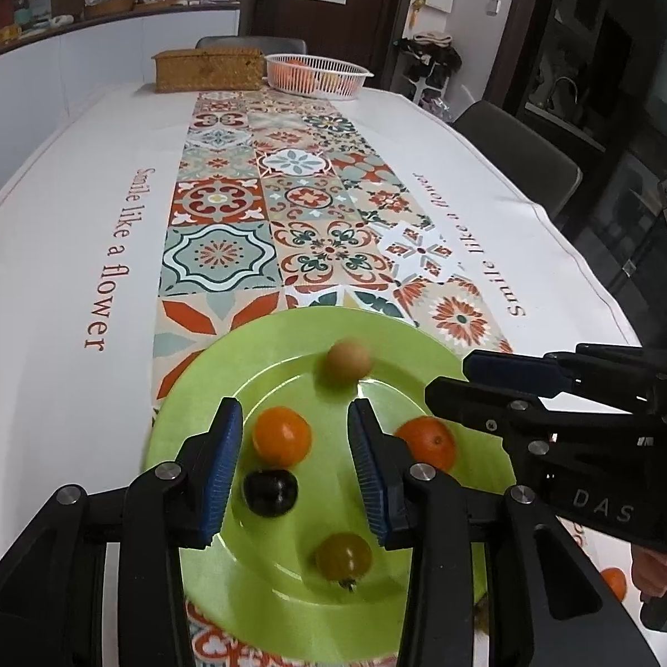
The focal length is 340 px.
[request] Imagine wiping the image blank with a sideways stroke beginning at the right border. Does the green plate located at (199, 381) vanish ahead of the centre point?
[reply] no
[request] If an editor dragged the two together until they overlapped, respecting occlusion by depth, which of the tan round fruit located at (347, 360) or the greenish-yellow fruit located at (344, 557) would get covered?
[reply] the tan round fruit
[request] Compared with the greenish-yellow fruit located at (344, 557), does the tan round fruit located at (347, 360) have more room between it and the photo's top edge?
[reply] no
